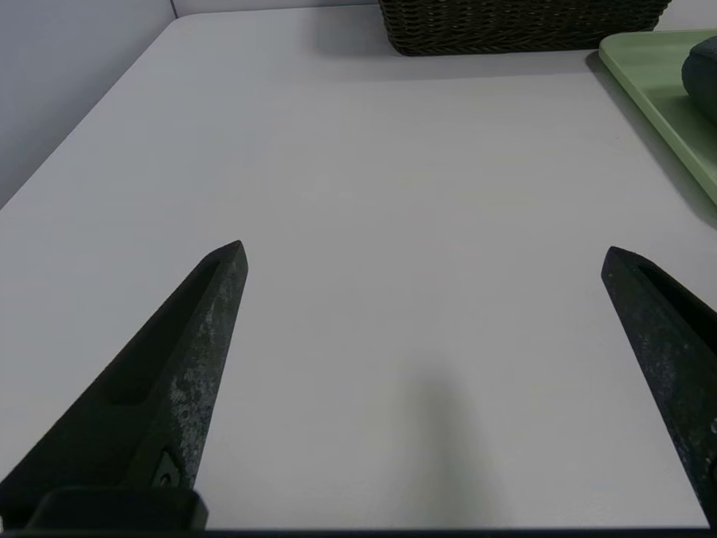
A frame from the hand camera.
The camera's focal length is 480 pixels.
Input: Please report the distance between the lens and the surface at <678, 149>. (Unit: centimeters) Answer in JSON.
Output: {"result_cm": 28.6}
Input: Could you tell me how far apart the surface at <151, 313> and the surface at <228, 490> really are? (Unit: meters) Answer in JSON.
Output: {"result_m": 0.102}
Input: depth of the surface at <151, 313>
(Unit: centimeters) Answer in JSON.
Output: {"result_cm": 23.8}
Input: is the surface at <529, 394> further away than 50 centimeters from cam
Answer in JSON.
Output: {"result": false}
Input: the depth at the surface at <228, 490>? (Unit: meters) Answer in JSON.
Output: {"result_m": 0.172}
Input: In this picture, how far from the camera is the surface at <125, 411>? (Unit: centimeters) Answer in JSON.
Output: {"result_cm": 7.4}
